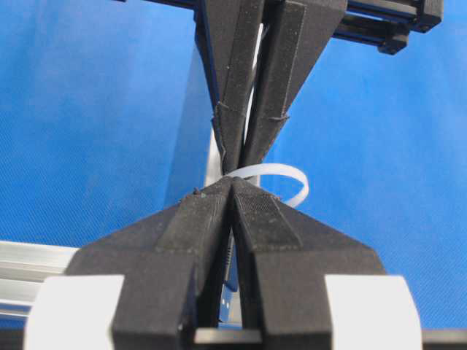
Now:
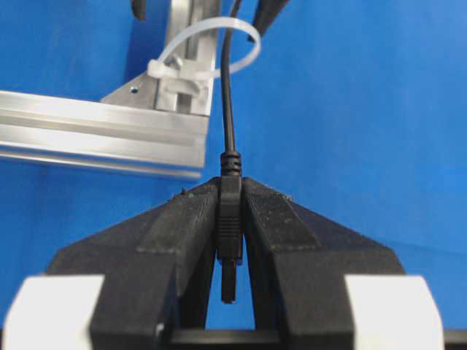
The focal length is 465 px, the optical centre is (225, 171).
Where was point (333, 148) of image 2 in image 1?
hidden
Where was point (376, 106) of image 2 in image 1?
[447, 242]
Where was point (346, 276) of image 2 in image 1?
on the gripper
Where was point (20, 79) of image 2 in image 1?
[50, 229]
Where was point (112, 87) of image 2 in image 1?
hidden
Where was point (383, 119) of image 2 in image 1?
[458, 256]
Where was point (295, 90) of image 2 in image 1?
[351, 228]
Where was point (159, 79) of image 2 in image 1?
hidden
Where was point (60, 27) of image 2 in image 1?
[95, 173]
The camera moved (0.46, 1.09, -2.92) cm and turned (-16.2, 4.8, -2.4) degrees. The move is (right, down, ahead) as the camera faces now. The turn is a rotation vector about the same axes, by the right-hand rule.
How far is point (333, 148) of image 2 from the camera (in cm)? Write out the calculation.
Same point in image 1: hidden, so can't triangulate
Depth ≈ 28.6 cm
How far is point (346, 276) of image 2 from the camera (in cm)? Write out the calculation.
Same point in image 1: it moves with the camera, so can't triangulate
Depth ≈ 6.9 cm
